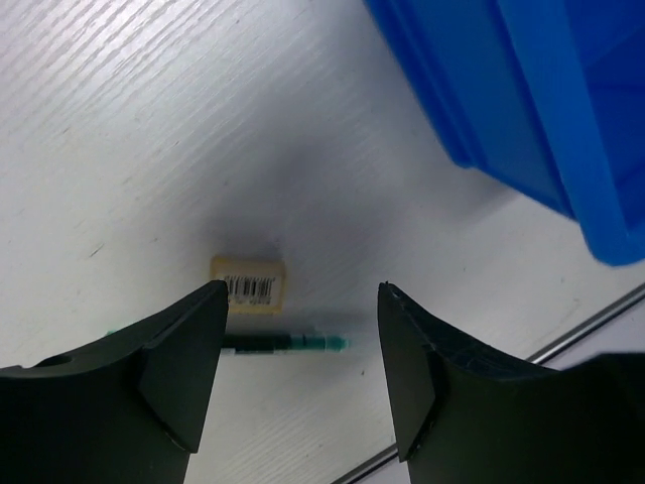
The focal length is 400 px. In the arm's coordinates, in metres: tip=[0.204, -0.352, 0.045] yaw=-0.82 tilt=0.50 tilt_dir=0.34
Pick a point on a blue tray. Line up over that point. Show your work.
Blue tray: at (529, 88)
Spot straight below the gripper: (287, 254)
Error right in the picture ≈ 0.037 m
Error up in the picture ≈ 0.073 m
Picture right, in the arm's axes = (cos(yaw), sin(yaw)) = (cos(-0.82), sin(-0.82)) = (0.682, -0.731)
Picture up, in the arm's axes = (-sin(yaw), cos(yaw)) = (0.731, 0.682)
Move = error right × picture right + error up × picture up = 0.037 × (0.682, -0.731) + 0.073 × (0.731, 0.682) = (0.079, 0.023) m
Goal = tip + move = (0.204, -0.352) + (0.079, 0.023) = (0.283, -0.329) m
Length of the move = √(0.079² + 0.023²) = 0.082 m
Lined up to begin with (within 0.02 m)? 0.082 ≥ 0.02, so no
